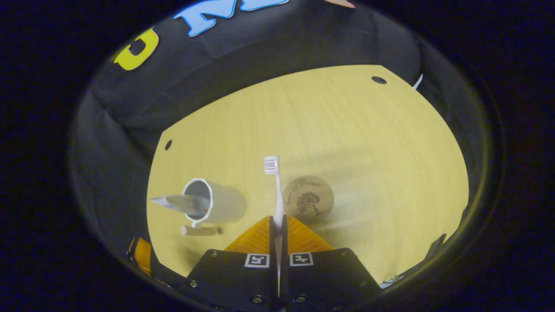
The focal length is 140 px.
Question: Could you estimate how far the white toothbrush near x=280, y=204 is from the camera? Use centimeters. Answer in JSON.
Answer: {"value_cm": 14.7}

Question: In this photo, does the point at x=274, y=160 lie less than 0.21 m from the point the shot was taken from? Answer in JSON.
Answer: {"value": true}

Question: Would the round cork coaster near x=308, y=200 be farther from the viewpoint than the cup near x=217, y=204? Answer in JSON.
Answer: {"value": true}

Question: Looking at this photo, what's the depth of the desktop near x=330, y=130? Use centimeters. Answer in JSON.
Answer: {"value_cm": 27.6}

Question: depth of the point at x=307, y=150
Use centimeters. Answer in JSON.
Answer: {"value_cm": 27.5}

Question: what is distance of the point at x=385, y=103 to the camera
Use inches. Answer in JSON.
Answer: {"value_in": 9.7}

